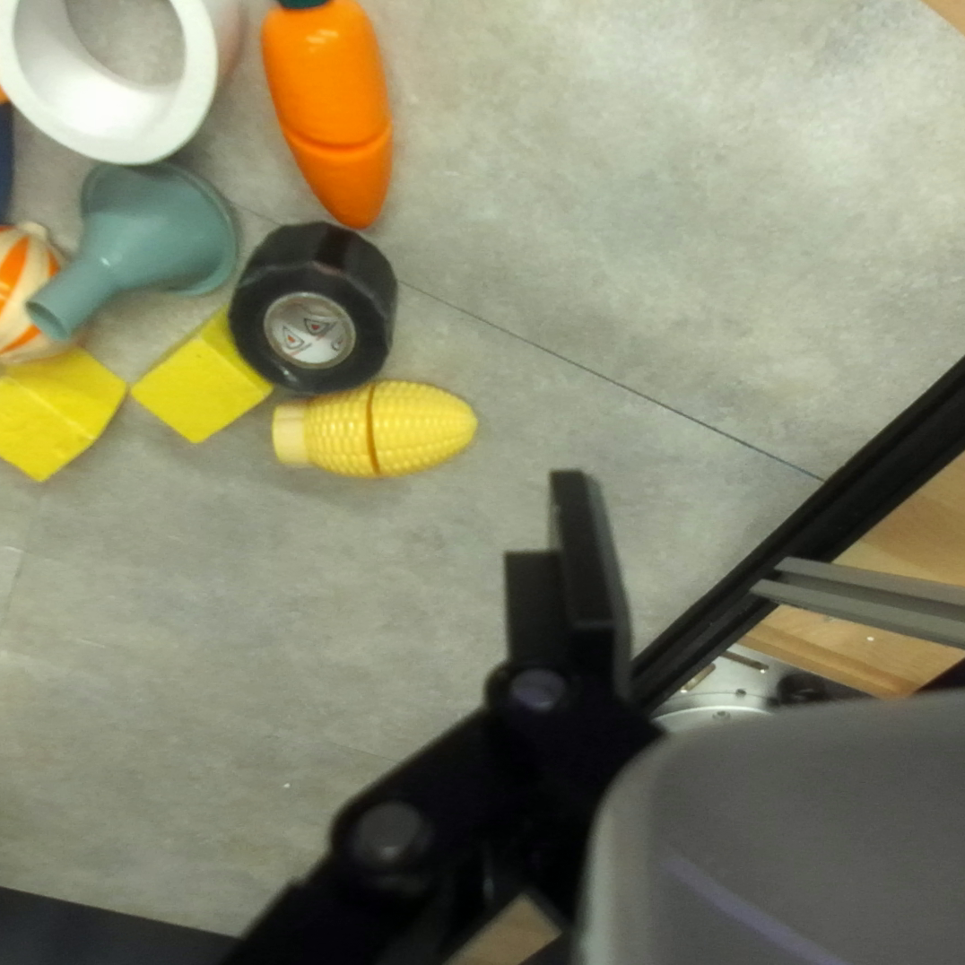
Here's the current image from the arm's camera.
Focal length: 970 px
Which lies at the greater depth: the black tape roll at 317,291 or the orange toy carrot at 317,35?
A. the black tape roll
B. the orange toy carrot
A. the black tape roll
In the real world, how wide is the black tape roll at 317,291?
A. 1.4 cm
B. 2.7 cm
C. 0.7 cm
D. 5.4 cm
D. 5.4 cm
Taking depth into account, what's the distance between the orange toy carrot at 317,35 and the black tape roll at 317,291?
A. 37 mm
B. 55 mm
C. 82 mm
C. 82 mm
